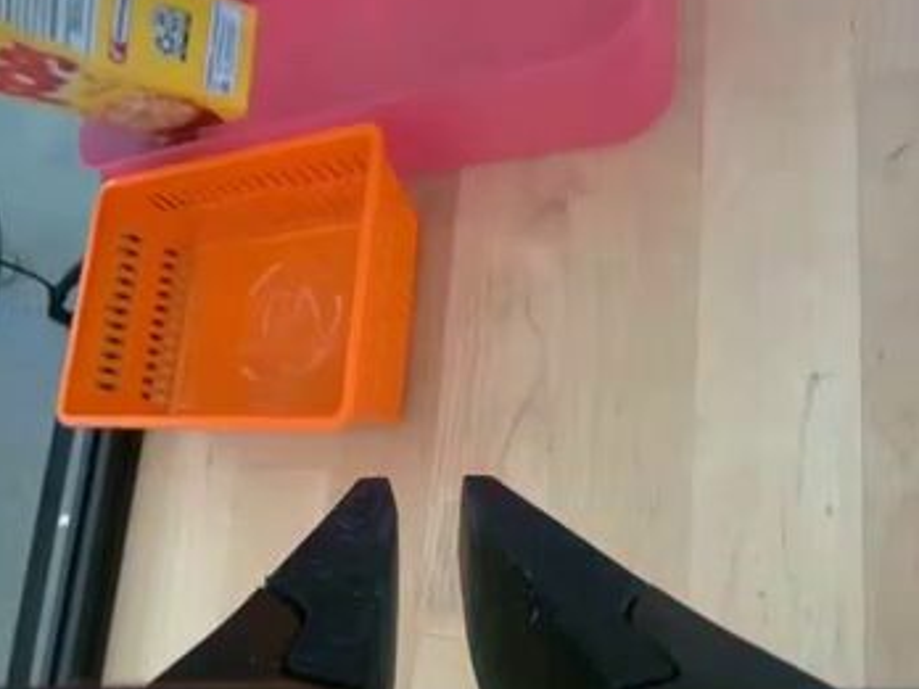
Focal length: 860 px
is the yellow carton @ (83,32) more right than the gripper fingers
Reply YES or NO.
NO.
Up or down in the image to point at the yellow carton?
Up.
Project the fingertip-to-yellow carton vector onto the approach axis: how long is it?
0.229 meters.
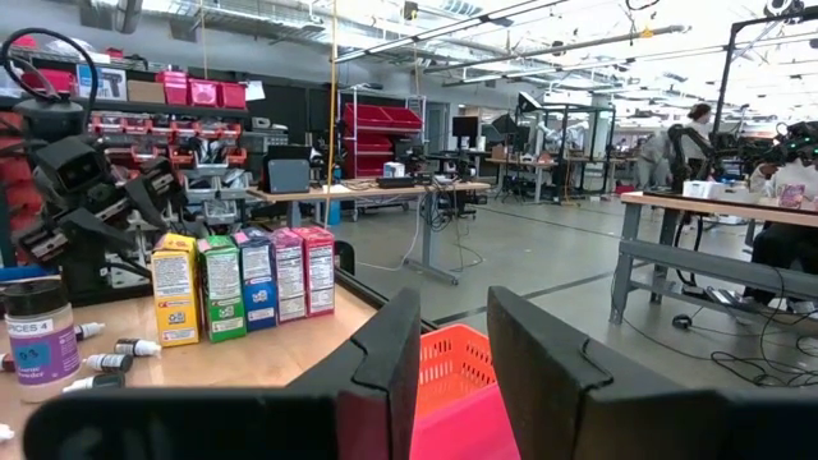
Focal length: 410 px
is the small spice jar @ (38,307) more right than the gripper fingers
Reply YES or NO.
NO.
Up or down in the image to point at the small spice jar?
Down.
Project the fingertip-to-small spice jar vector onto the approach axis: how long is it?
0.232 meters.
